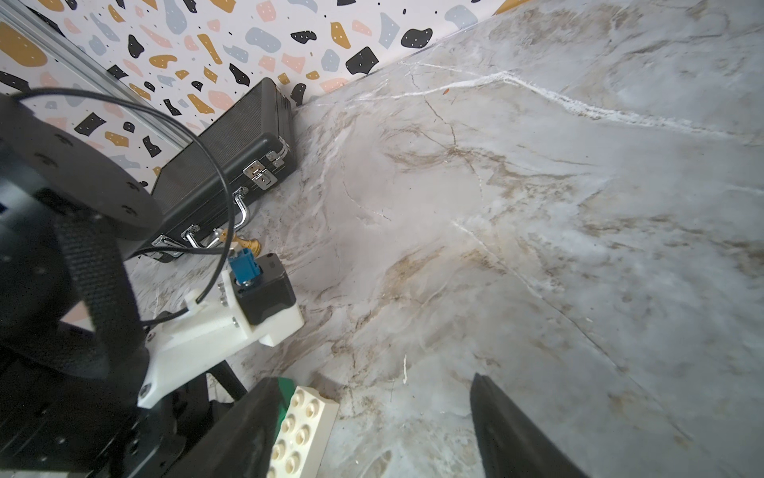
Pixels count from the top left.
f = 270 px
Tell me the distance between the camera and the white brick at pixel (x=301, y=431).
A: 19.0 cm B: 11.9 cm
A: 19.0 cm
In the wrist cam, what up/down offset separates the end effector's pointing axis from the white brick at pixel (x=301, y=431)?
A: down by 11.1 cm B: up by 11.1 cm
A: down by 11.1 cm
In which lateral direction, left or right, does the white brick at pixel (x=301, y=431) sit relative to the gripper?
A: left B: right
A: left
